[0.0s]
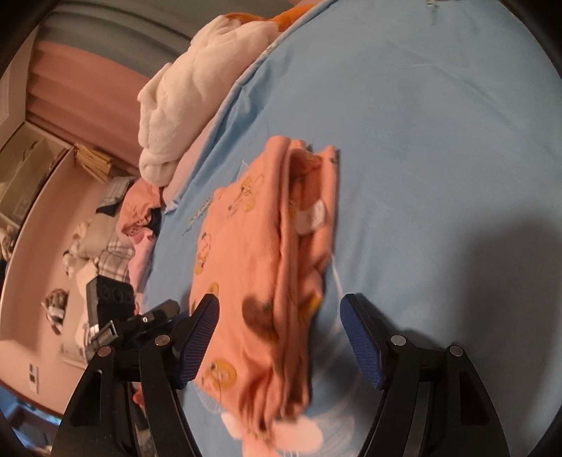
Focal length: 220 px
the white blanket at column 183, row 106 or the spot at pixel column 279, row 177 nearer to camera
spot at pixel column 279, row 177
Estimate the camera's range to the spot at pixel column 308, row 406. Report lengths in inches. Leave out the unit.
3.7
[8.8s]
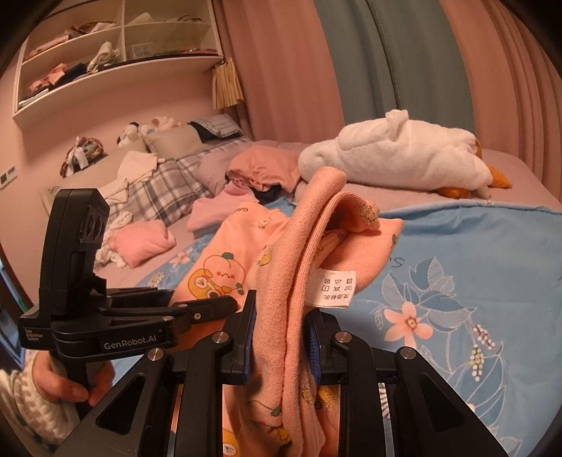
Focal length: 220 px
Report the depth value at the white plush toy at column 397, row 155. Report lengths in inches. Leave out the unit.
17.7
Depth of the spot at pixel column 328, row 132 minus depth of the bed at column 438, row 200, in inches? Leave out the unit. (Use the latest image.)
31.7
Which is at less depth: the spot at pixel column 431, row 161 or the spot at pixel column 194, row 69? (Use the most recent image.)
spot at pixel column 431, row 161
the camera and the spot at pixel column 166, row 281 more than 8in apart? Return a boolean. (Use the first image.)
true
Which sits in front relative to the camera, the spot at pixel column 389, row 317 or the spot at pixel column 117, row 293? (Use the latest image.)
spot at pixel column 117, row 293
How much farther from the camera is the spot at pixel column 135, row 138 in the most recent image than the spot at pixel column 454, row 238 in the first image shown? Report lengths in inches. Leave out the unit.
38.6
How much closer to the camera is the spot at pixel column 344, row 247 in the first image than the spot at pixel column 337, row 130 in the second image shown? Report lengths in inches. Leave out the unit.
42.1
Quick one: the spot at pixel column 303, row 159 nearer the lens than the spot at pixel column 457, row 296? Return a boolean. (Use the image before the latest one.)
false
